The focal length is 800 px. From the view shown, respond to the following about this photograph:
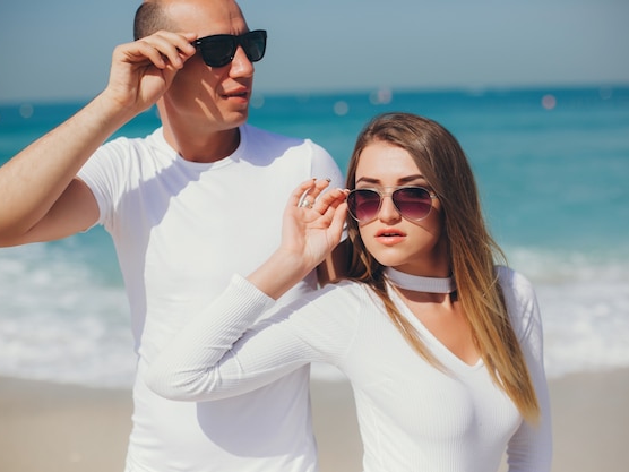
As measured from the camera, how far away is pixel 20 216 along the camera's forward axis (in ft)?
7.01

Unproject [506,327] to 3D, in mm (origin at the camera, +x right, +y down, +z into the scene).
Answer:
(581, 278, 2413)

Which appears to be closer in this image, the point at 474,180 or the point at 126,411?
the point at 474,180

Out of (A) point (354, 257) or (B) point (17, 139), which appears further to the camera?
(B) point (17, 139)

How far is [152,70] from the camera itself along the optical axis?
7.61ft

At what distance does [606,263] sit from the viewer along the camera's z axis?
36.0 feet

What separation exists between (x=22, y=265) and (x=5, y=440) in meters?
5.22

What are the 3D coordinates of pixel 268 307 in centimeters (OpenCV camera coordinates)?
(-13, 20, 227)

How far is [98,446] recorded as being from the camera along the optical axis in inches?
222

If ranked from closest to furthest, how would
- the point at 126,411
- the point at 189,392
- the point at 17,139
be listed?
the point at 189,392
the point at 126,411
the point at 17,139

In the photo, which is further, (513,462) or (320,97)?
(320,97)

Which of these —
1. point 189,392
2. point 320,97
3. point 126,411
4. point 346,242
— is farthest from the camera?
point 320,97

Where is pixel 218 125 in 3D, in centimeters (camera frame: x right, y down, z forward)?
(-30, -34, 247)

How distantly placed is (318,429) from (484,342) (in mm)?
3625

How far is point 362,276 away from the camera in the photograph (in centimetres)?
249

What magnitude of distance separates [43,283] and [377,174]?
835 cm

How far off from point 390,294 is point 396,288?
0.15 ft

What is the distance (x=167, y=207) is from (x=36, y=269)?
8584 millimetres

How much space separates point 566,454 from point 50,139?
4.44m

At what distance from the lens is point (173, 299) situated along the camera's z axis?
97.6 inches

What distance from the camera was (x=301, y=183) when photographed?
2.52 meters

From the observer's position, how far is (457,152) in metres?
2.41

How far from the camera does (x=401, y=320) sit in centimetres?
233
